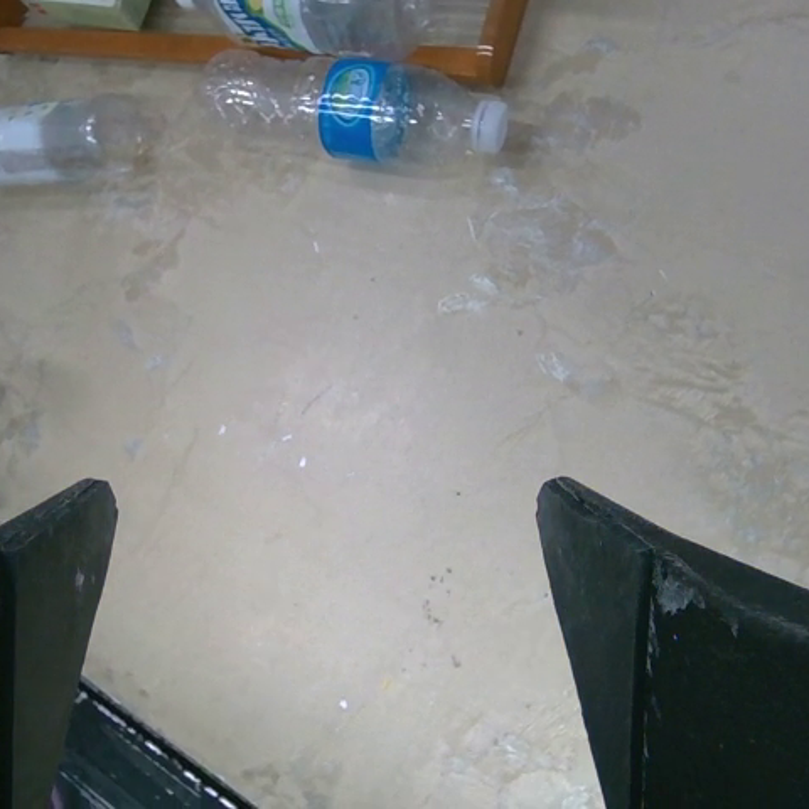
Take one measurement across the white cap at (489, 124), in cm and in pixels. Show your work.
Actual span ≈ 3.2 cm
Edge pixels: (485, 152), (494, 99)
Span in the image = sqrt((494 - 485)^2 + (152 - 99)^2) = 54 px
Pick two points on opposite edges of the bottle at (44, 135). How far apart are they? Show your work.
Actual span ≈ 6.0 cm
Edge pixels: (40, 103), (50, 181)
Span in the image = sqrt((50 - 40)^2 + (181 - 103)^2) = 79 px
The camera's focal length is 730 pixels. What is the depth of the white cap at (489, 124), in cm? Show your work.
Depth = focal length * actual span / span in the image = 730 * 3.2 / 54 = 43.3 cm
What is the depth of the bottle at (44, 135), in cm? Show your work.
Depth = focal length * actual span / span in the image = 730 * 6.0 / 79 = 55.4 cm
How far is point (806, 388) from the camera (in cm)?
40.1
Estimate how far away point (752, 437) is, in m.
0.409
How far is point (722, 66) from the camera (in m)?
0.438
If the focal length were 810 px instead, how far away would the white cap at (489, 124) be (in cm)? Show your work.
Depth = focal length * actual span / span in the image = 810 * 3.2 / 54 = 48.0 cm
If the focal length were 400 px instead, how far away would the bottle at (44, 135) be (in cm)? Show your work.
Depth = focal length * actual span / span in the image = 400 * 6.0 / 79 = 30.4 cm
